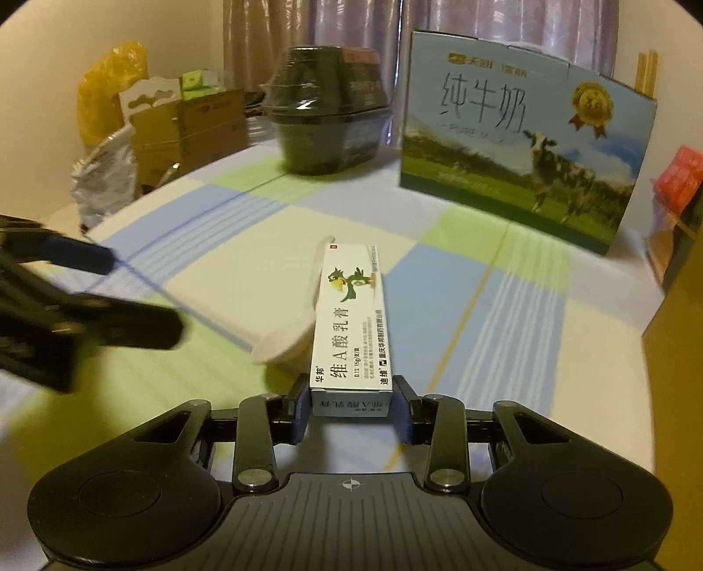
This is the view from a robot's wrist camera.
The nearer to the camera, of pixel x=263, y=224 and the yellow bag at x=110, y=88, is pixel x=263, y=224.
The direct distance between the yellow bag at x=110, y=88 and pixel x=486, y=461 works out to 1570 mm.
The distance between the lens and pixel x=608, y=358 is 189 mm.
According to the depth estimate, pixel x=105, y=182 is 788 mm from the camera.
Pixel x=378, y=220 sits 319 mm from the camera.
